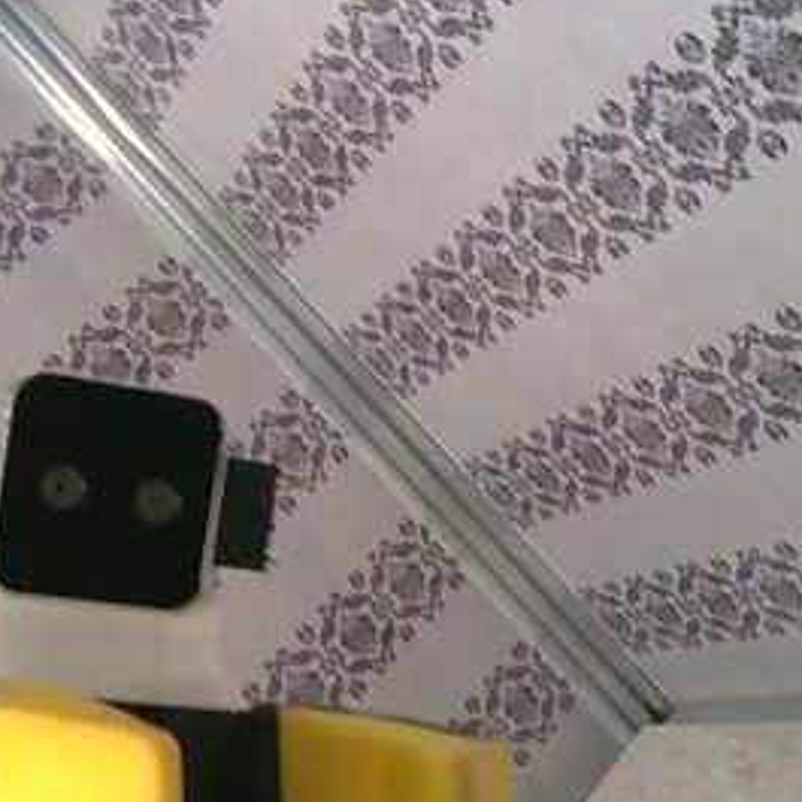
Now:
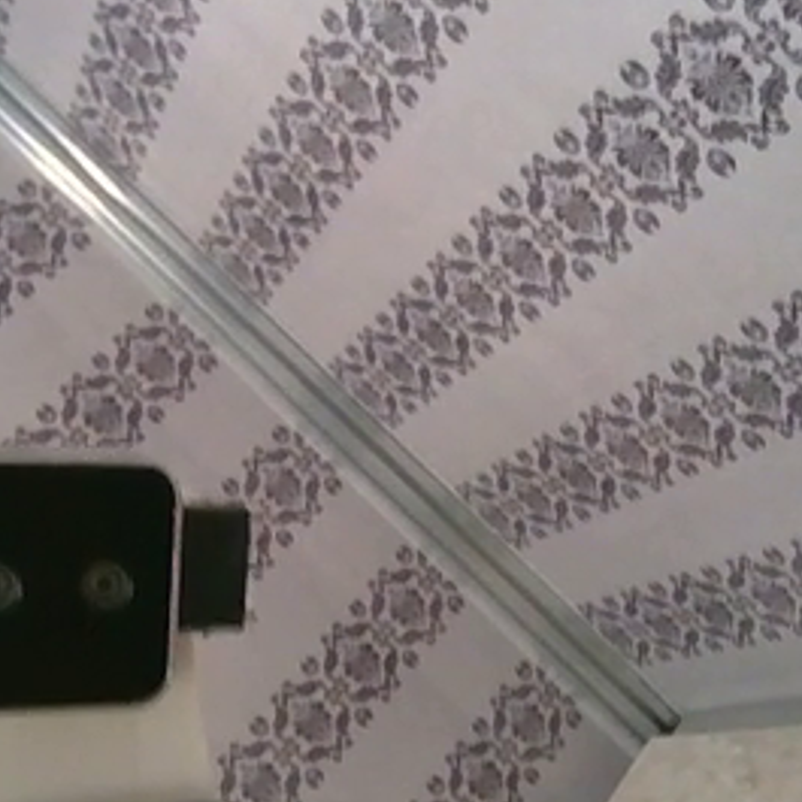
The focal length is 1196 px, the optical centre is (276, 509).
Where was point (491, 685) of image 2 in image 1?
[486, 664]
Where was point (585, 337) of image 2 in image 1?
[612, 317]
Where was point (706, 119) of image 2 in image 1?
[761, 98]
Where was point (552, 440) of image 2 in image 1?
[568, 420]
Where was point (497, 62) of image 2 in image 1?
[548, 26]
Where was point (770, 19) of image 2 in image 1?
out of view
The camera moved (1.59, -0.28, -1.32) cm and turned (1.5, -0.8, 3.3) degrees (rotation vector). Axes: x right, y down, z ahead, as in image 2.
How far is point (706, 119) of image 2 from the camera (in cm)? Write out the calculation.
Same point in image 1: (761, 98)
Lens distortion: small
Corrected for the turn = (761, 98) rotated by (-1.5, 0.8, -3.3) degrees = (753, 103)
Shift in x = 753 - 706 = 47 px
Pixels from centre = 753 - 276 = 477 px
Depth = (focal length * move right - pixels from centre * move ahead) / shift = (1196 * 1.59 - 477 * (-1.32)) / 47 = (1901.64 - (-629.64)) / 47 = 2531.28 / 47 = 53.9 cm
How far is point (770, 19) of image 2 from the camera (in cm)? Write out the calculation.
Same point in image 1: out of view, so can't triangulate
Depth ≈ 47.9 cm
